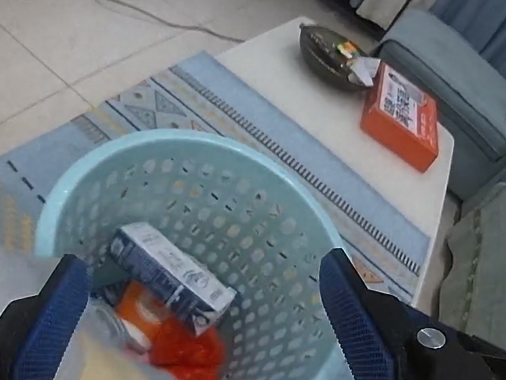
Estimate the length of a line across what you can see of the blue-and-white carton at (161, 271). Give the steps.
Actual size: about 13.4 cm
Edge pixels: (112, 236), (223, 316)
Apparent size = sqrt((223 - 112)^2 + (316 - 236)^2) = 137 px
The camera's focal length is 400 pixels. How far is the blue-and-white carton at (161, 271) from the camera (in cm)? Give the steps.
Depth = focal length * actual size / apparent size = 400 * 13.4 / 137 = 39.1 cm
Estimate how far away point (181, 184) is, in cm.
41.2
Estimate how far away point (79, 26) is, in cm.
150.4
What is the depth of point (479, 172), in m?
1.453
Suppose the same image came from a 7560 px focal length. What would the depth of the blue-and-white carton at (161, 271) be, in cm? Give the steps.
Depth = focal length * actual size / apparent size = 7560 * 13.4 / 137 = 739.4 cm
